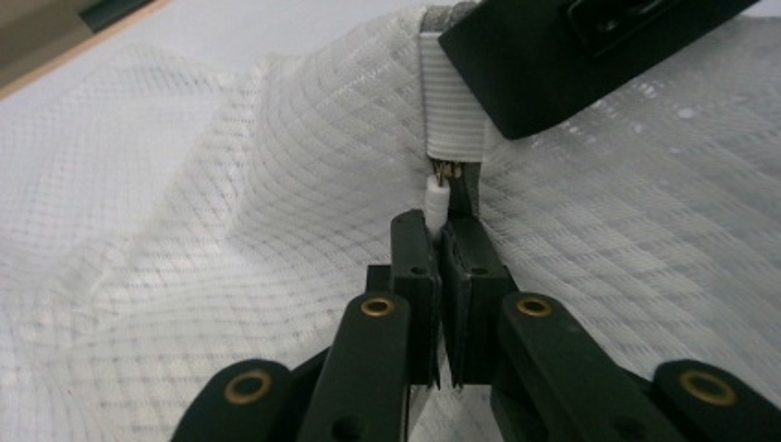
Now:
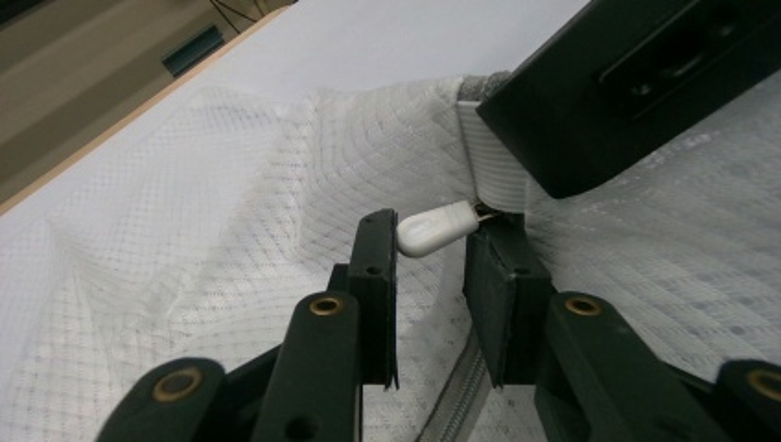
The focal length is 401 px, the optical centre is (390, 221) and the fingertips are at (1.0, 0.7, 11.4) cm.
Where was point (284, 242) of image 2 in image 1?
[226, 216]
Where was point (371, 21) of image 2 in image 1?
out of view
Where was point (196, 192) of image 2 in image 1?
[124, 160]
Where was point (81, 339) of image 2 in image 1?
out of view
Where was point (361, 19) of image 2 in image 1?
out of view
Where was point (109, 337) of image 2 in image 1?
[15, 316]
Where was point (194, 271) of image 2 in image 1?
[123, 246]
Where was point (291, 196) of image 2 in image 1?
[236, 167]
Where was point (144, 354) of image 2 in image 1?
[62, 334]
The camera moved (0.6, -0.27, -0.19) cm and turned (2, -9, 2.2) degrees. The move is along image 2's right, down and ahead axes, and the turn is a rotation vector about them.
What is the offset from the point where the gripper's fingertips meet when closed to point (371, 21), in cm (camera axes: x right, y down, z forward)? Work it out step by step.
Match in image 1: out of view, so can't triangulate
Depth ~ 30.2 cm
Right of the camera ~ -1.5 cm
Down from the camera ~ -15.2 cm
Offset = (right, down, depth) - fingertips = (-1.5, -15.2, 30.2) - (1.0, 0.7, 11.4) = (-2.5, -15.9, 18.8) cm
Between the fingers? no
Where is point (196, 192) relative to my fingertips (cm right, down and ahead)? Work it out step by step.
Match in image 1: (124, 160)
Lens distortion: small, but the parallax is too slight for a reliable depth
Depth ~ 22.4 cm
Right of the camera ~ -11.0 cm
Down from the camera ~ -1.6 cm
Offset = (right, down, depth) - fingertips = (-11.0, -1.6, 22.4) - (1.0, 0.7, 11.4) = (-12.0, -2.3, 11.0) cm
Between the fingers? no
